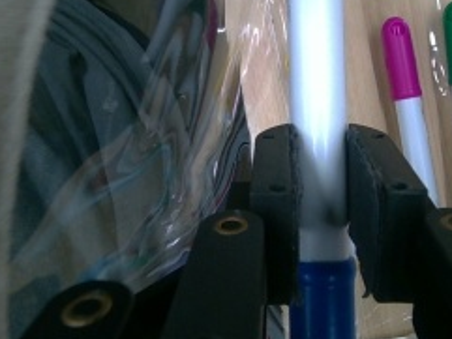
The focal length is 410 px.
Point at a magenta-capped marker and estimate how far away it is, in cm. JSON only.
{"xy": [396, 38], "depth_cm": 22.8}
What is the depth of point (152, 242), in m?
0.277
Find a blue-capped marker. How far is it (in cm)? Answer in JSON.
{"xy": [321, 309], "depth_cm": 10.4}
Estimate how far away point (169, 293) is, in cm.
6.7
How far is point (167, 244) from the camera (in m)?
0.279
